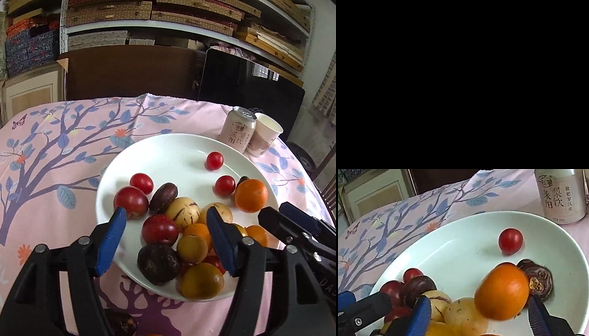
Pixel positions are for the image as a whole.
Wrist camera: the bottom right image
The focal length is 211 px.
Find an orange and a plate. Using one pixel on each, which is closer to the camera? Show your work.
Orange: at (502, 291), depth ≈ 15.6 cm
Plate: at (564, 252), depth ≈ 20.0 cm
Compare the depths: 15.6 < 20.0
Closer: orange
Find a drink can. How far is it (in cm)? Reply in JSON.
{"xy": [561, 186], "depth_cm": 23.2}
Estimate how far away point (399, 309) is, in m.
0.20
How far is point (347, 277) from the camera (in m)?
0.37
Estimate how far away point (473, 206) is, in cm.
38.5
